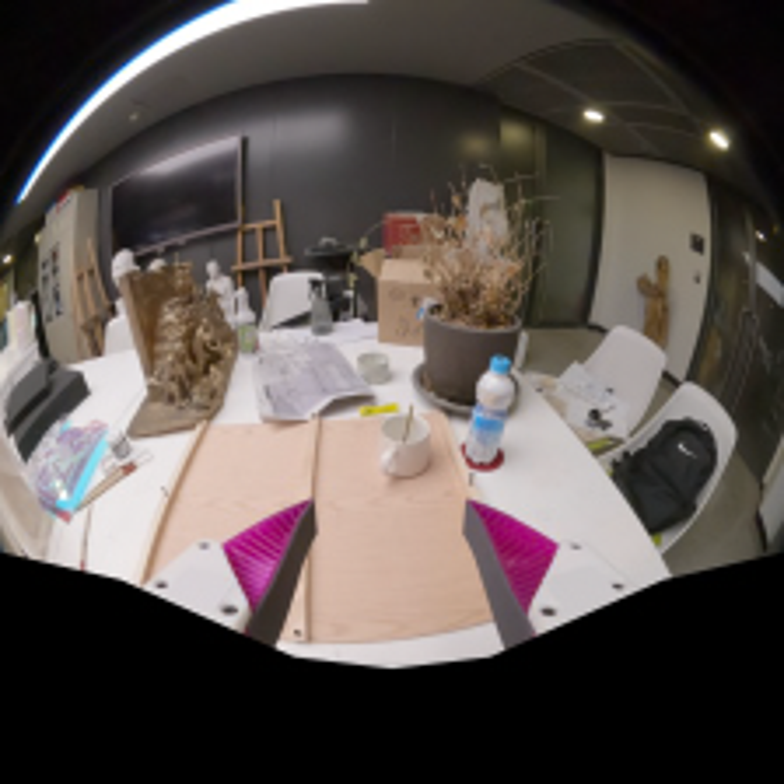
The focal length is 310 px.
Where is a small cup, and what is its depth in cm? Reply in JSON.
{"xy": [397, 460], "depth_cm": 50.0}
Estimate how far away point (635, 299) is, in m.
2.790
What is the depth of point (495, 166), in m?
2.275
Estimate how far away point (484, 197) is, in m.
1.932
